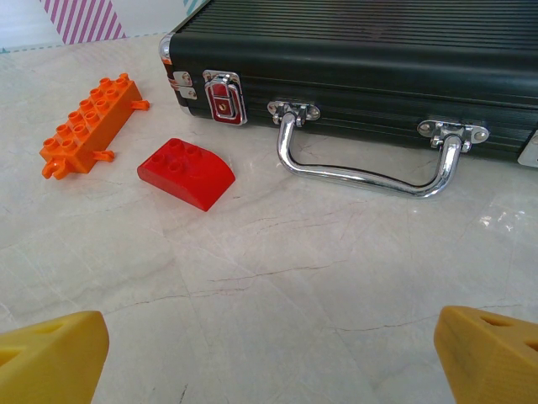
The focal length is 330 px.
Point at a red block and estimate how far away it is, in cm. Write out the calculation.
Position in the image: (187, 172)
Opposite edges: (153, 154), (225, 190)
Size in pixels = √((225 - 153)² + (190 - 154)²) = 80 px
True size ≈ 5.5 cm
Depth = focal length · true size / size in pixels = 330 · 5.5 / 80 = 22.7 cm
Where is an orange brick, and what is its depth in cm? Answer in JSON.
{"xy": [88, 124], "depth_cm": 25.3}
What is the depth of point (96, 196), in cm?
23.0
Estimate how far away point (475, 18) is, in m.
0.185
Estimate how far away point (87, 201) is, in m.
0.229
